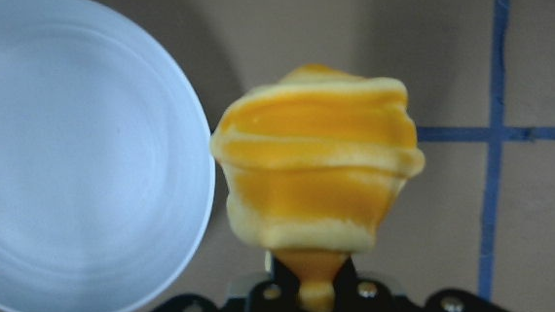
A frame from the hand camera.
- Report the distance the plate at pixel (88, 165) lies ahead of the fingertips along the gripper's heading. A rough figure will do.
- Approx. 12 cm.
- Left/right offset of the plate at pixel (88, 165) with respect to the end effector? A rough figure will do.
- Close to 13 cm to the left.
